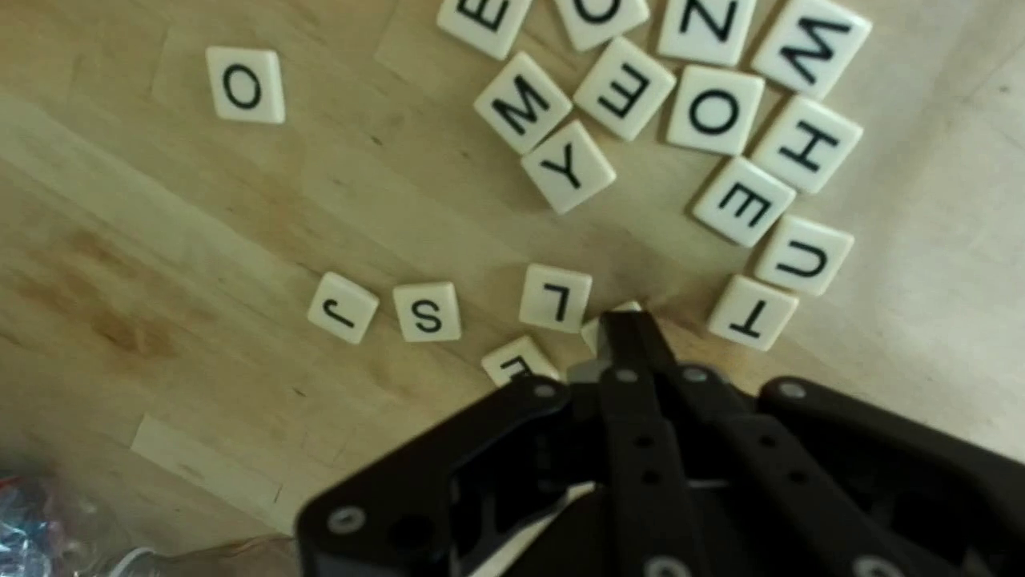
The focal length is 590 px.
How wide must the gripper open to fit around the tile at 745,199 (millimeters)? A rough figure will do. Don't use digits. -> Nineteen millimetres
From the camera, how far is the tile at 745,199 (millimeters)? A rough figure will do. Don't use digits. -> One hundred fifty millimetres
